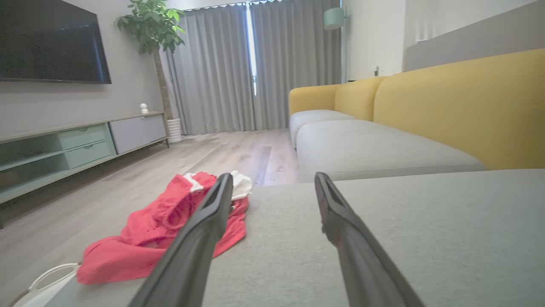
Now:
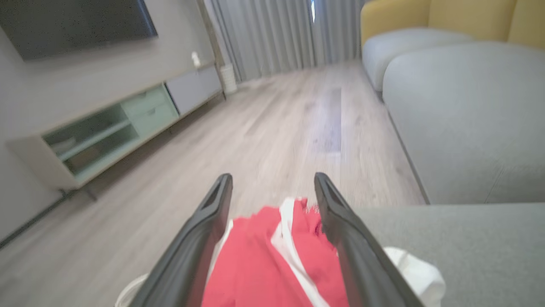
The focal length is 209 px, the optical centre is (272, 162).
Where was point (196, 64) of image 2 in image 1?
[144, 111]
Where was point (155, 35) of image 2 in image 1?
[108, 82]
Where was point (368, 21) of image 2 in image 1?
[294, 101]
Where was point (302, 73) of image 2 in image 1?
[243, 134]
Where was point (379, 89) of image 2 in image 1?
[294, 146]
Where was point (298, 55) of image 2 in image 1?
[241, 119]
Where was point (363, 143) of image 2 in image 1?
[280, 183]
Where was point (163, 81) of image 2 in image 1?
[107, 120]
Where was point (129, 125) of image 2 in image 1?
[61, 155]
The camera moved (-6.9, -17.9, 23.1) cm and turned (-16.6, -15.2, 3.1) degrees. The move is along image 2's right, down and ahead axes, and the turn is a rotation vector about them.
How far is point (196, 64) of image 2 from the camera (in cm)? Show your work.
Match in image 1: (144, 111)
Lens distortion: small
Without the rotation = (144, 111) rotated by (16.6, 15.2, -3.1) degrees = (198, 57)
Parallax in y = 57 - 64 = -7 px, too small to triangulate
Depth by eye ≈ 254.0 cm
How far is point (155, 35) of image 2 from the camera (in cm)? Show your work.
Match in image 1: (108, 82)
Lens distortion: small
Without the rotation = (108, 82) rotated by (16.6, 15.2, -3.1) degrees = (162, 31)
Parallax in x = 162 - 155 = 7 px, too small to triangulate
Depth by eye ≈ 208.0 cm
